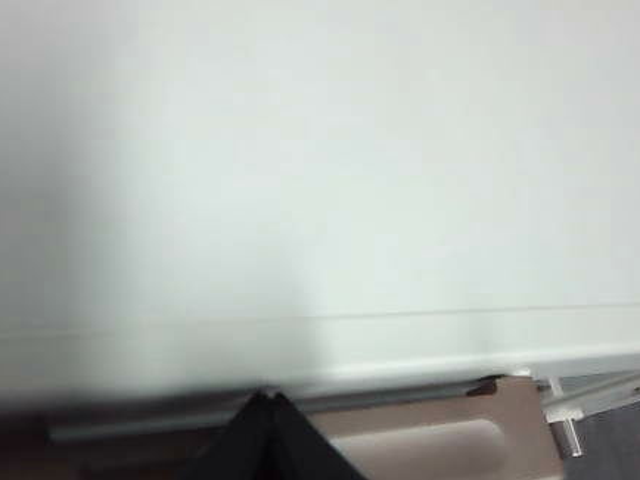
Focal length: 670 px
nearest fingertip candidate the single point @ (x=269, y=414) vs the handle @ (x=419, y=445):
the single point
